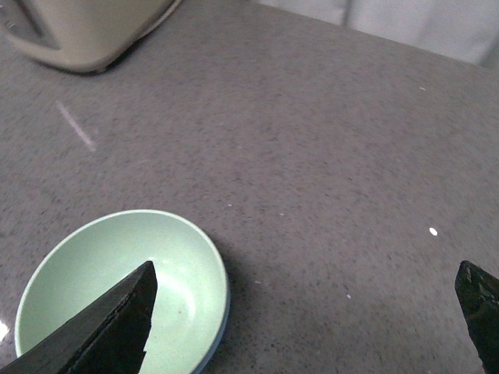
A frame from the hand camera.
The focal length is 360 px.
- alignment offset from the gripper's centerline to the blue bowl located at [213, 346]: left by 44 millimeters, then down by 131 millimeters
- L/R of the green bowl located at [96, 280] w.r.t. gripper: left
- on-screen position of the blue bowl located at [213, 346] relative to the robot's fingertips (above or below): below
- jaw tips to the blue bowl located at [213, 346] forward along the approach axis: 73 millimeters
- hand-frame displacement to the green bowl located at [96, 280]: left by 147 millimeters, then down by 138 millimeters, then forward by 137 millimeters
